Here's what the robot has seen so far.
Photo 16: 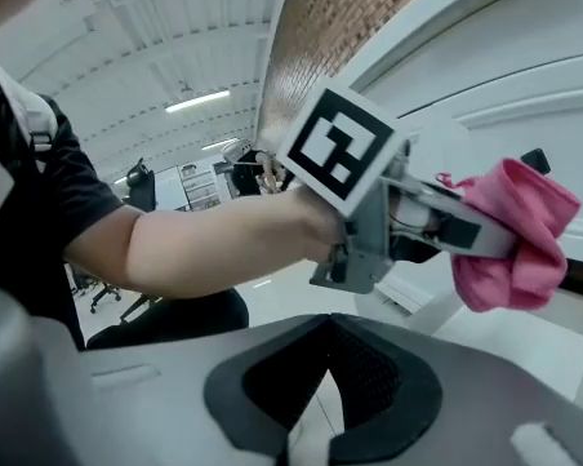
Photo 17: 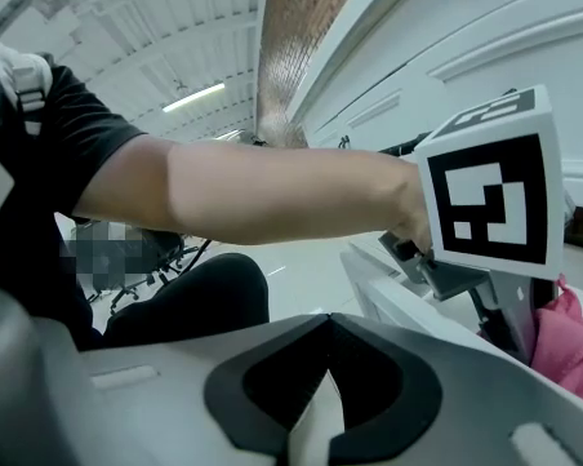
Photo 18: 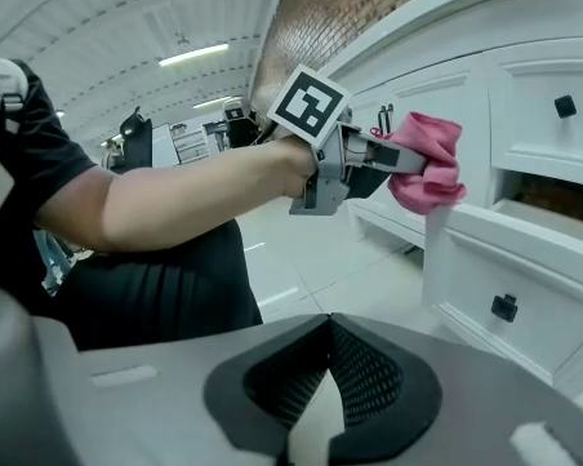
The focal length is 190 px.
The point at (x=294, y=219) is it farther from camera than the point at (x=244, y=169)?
Yes

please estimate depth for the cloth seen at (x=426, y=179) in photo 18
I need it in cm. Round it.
18 centimetres

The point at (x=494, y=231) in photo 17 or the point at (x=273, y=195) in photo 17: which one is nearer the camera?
The point at (x=494, y=231) in photo 17

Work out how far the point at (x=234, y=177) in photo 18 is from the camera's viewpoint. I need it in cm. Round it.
20 centimetres

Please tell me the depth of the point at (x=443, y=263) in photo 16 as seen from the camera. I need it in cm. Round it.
31 centimetres

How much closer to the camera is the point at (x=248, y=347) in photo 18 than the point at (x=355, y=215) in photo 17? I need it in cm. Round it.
6 centimetres

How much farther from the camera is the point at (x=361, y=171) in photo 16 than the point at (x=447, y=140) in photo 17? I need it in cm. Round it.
4 centimetres

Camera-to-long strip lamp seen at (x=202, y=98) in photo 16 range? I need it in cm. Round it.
371 centimetres

